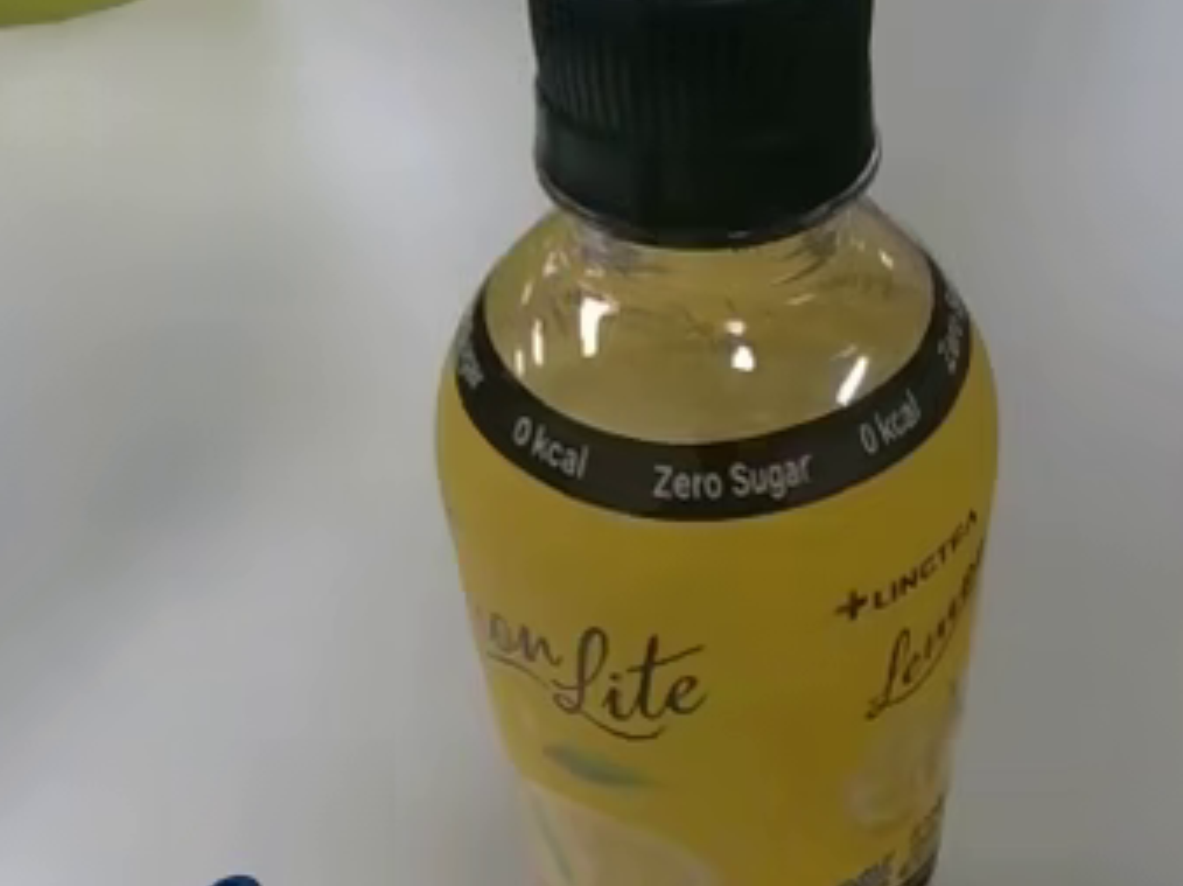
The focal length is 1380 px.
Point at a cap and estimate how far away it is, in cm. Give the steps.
Location: (698, 40)
Endpoints: (538, 54), (871, 47)
Apparent span = √((871 - 538)² + (54 - 47)²) = 333 px
Actual span ≈ 2.8 cm
Depth = focal length × actual span / apparent span = 1380 × 2.8 / 333 = 11.6 cm
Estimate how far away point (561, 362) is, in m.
0.131
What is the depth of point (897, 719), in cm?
15.9
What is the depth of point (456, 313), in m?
0.416
